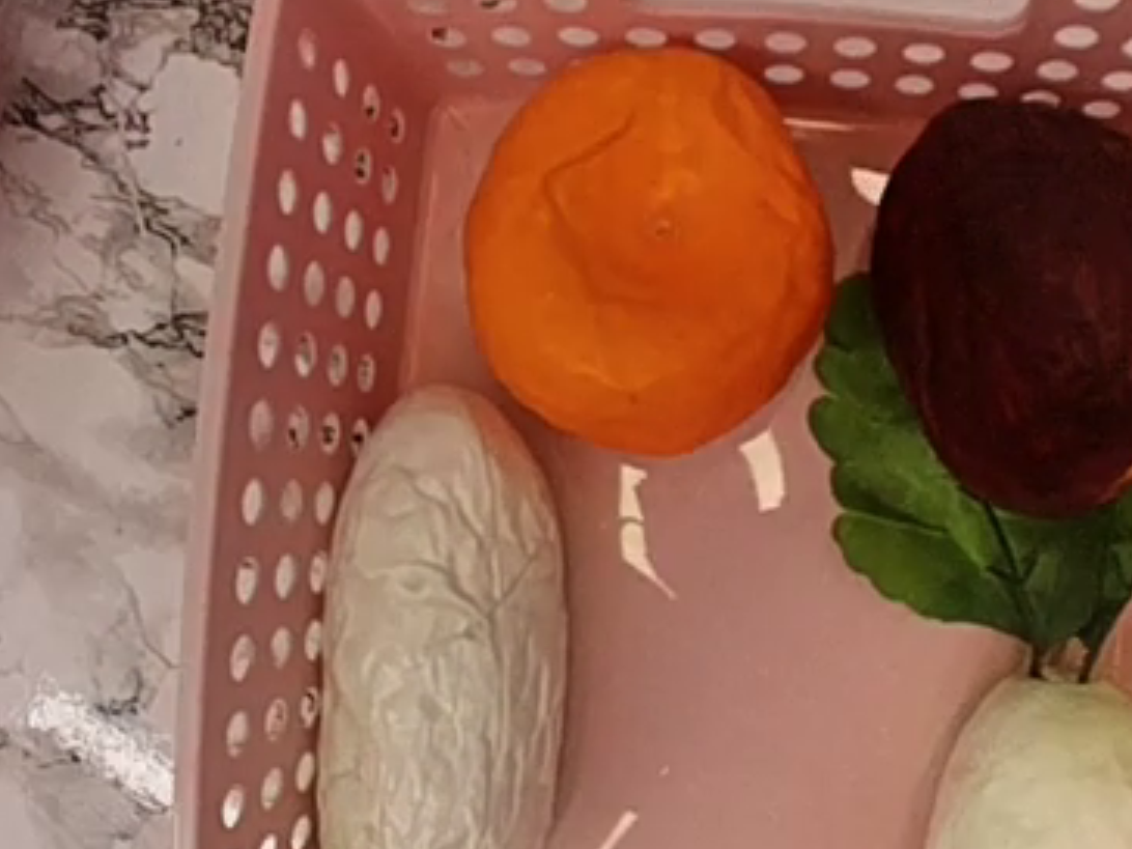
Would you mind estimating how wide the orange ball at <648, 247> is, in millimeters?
70mm

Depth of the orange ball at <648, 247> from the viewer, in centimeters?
19.4cm

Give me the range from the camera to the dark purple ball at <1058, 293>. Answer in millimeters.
162mm

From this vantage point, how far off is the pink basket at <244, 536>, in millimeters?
196mm

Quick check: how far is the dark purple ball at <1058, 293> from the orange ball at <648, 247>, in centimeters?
7.5cm

